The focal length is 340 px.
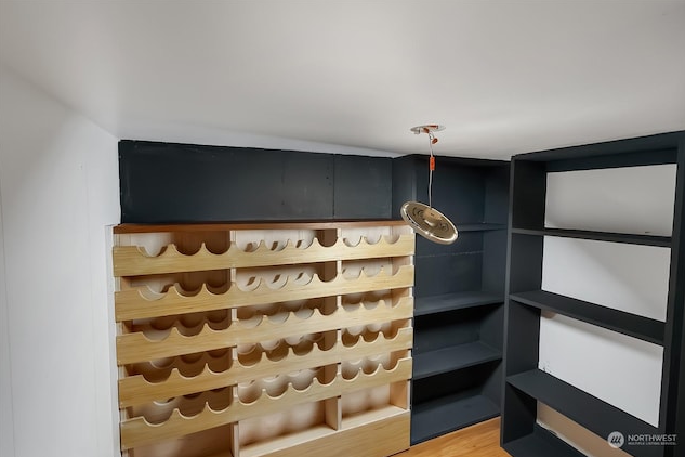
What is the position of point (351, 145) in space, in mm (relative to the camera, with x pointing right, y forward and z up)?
(43, 1720, 414)

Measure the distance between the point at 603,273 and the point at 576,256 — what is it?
0.53 feet

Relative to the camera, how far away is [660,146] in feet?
4.37

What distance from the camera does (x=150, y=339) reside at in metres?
1.54

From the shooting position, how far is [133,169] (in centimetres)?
157

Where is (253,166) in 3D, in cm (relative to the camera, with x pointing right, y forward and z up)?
(-46, 177, 32)

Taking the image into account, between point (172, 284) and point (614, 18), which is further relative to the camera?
point (172, 284)

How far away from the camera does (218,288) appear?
1.65 m

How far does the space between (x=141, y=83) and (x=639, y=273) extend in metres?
2.06

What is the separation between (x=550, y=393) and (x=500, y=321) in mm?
556

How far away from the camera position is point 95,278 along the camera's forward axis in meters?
1.15

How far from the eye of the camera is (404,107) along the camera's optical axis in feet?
3.18

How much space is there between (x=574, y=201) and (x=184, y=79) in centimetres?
198

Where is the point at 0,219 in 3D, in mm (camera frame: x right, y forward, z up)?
(-601, 604, 16)

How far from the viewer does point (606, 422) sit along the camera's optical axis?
1572 millimetres

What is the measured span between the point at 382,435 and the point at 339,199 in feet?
4.37

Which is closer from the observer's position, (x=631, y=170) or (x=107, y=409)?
(x=107, y=409)

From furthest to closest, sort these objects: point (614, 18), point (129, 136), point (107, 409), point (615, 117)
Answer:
point (129, 136), point (107, 409), point (615, 117), point (614, 18)

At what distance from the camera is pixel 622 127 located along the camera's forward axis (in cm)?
119

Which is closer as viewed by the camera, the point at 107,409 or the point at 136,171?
the point at 107,409

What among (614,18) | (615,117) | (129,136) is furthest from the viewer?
(129,136)

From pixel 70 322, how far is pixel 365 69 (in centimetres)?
98

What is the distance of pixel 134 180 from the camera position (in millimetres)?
1574
